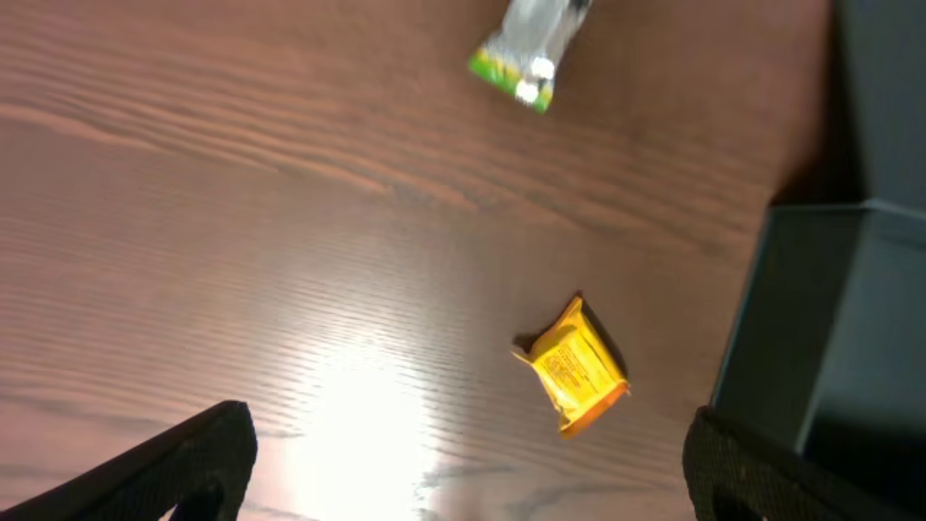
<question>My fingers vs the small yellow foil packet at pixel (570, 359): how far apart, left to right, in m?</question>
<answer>From here, 0.07 meters to the right.</answer>
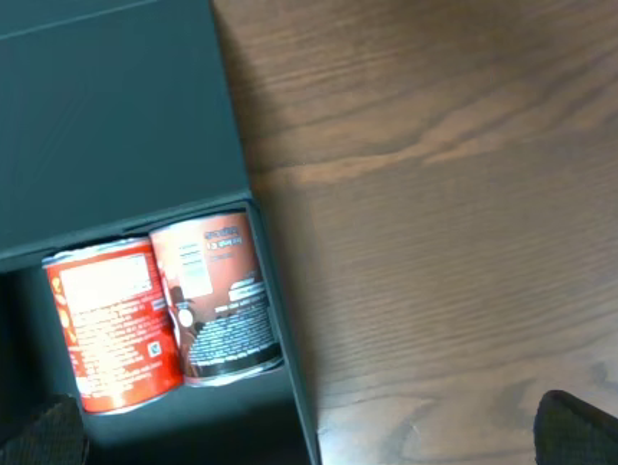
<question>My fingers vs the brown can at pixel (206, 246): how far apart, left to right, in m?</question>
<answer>From here, 0.06 meters to the left.</answer>
